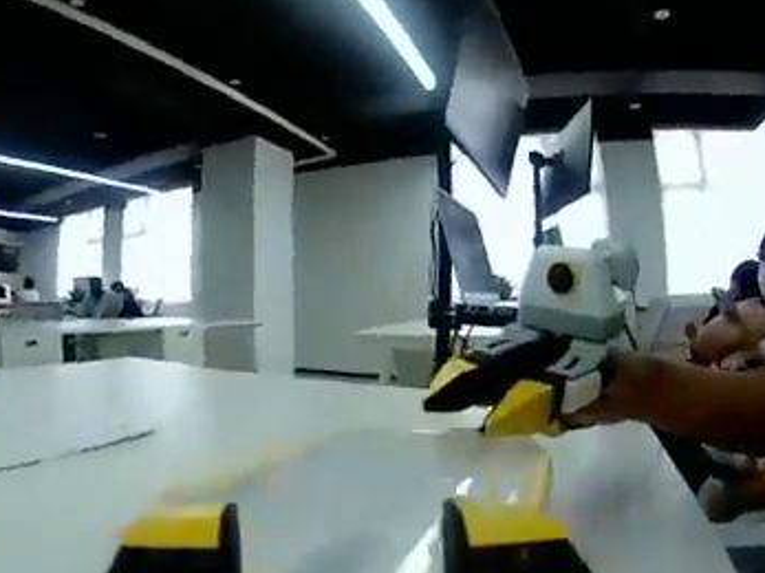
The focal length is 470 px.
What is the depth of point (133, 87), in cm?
340.4
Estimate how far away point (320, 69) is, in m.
3.499
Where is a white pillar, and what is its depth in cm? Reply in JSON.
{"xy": [243, 252], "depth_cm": 449.7}
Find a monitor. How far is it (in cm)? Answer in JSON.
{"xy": [488, 98], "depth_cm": 92.0}
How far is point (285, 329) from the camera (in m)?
4.846
